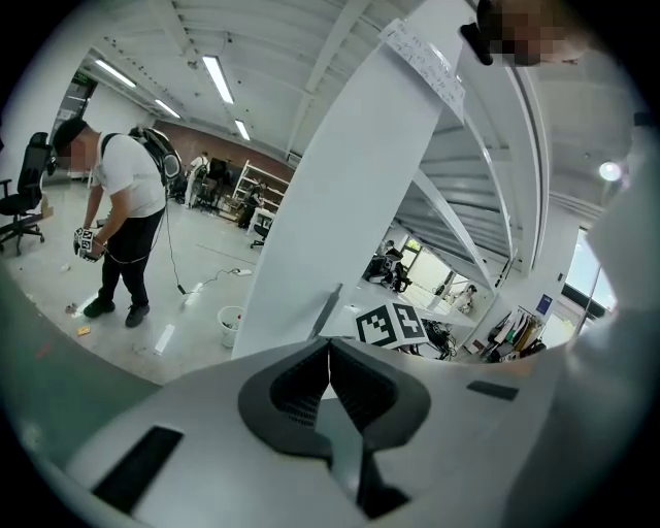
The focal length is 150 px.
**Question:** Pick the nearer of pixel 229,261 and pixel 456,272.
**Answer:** pixel 456,272

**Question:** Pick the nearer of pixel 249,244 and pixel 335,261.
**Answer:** pixel 335,261

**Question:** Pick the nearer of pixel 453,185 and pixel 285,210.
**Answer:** pixel 285,210

